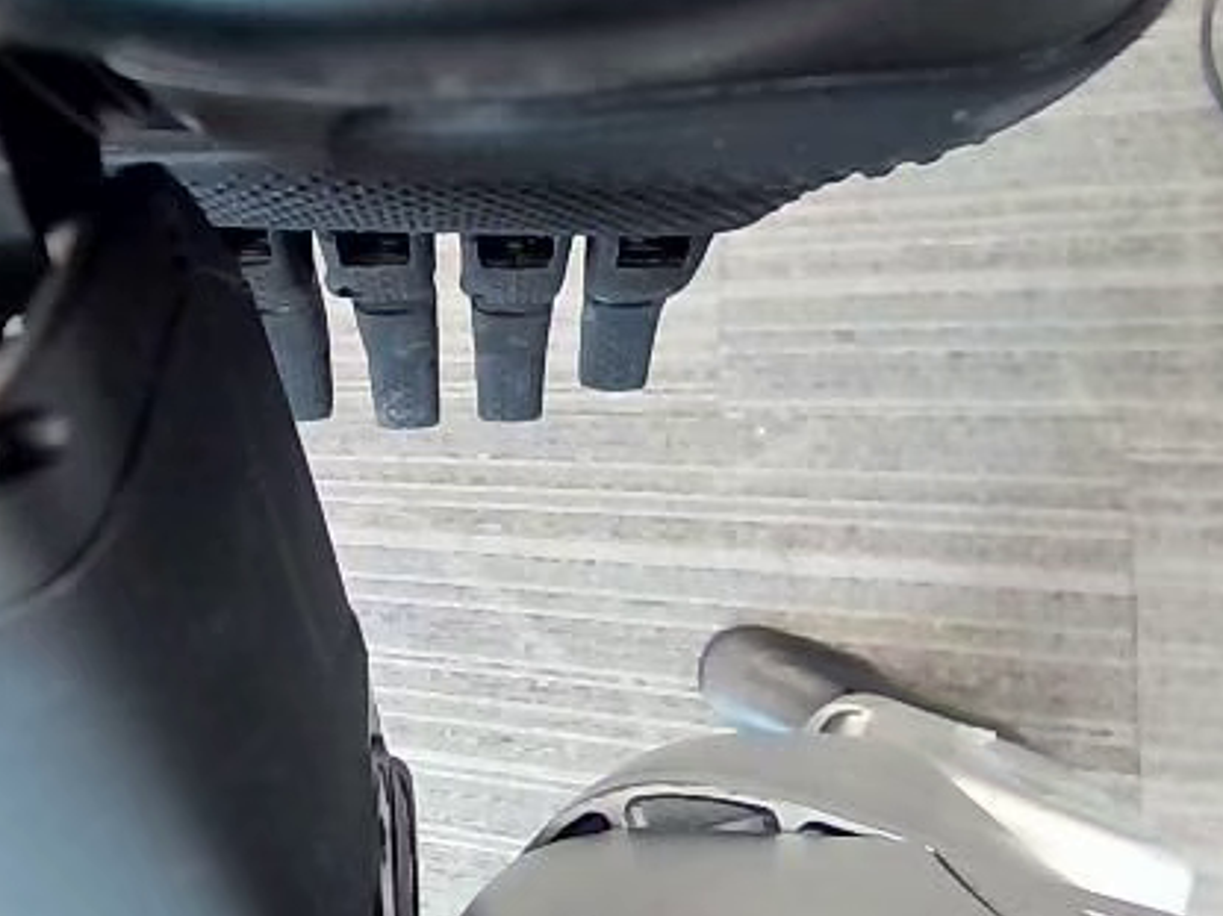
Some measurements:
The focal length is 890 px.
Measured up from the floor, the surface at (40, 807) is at 635 mm.
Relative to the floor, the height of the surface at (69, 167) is 637 mm.
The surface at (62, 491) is 642 mm above the floor.
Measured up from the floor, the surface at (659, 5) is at 629 mm.
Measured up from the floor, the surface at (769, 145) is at 610 mm.
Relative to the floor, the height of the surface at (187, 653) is 631 mm.
